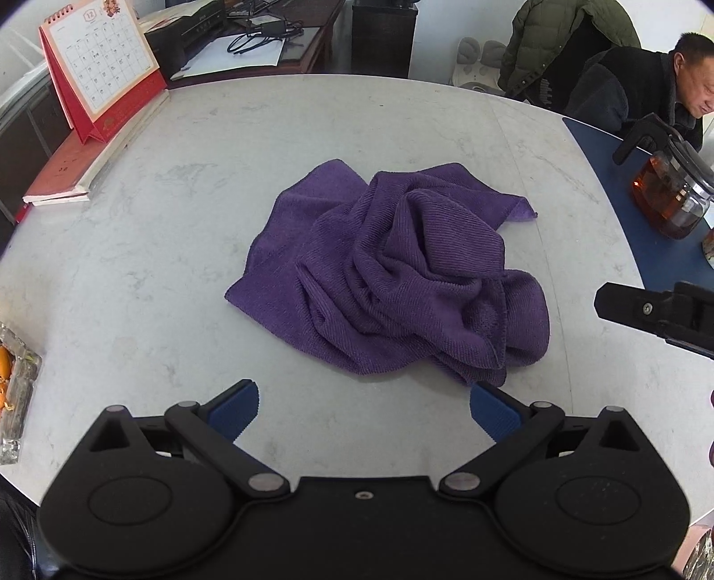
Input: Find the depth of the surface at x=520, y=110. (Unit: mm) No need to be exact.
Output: 448 mm
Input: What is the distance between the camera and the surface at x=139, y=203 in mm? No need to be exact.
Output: 318 mm
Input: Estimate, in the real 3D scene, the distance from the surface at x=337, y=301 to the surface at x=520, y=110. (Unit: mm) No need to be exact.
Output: 479 mm
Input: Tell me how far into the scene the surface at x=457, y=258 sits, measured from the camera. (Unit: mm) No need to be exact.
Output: 221 mm
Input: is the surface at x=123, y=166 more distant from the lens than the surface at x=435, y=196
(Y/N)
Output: Y
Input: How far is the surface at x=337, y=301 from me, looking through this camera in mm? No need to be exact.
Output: 242 mm
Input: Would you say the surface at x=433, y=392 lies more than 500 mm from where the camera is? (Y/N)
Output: N
